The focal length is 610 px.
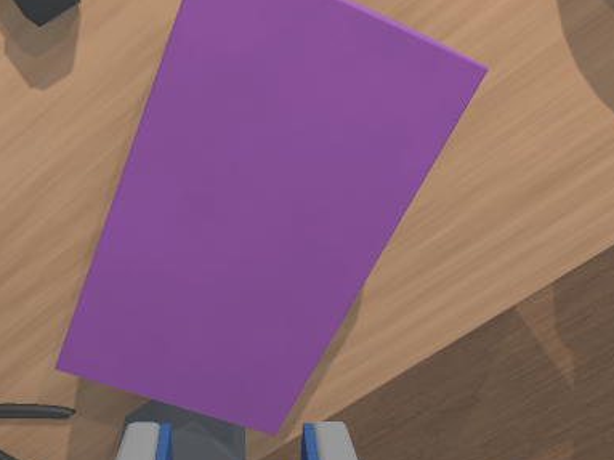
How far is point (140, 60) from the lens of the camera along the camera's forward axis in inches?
10.30

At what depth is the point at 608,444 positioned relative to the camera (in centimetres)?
125.5

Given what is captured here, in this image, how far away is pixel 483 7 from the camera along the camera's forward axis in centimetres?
26.9

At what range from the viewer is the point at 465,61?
197mm

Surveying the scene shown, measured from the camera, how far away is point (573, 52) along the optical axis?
0.28 metres

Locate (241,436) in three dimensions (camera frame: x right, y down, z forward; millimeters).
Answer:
(-36, 113, 328)

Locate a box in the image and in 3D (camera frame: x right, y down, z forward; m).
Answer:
(258, 189), at (-0.017, -0.013, 0.208)

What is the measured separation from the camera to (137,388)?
23.9 cm

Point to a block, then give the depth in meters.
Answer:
(194,447), 0.303 meters

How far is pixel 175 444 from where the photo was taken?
0.986ft

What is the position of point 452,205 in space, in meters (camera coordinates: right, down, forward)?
(0.070, -0.011, 0.308)

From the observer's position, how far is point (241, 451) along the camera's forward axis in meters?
0.32
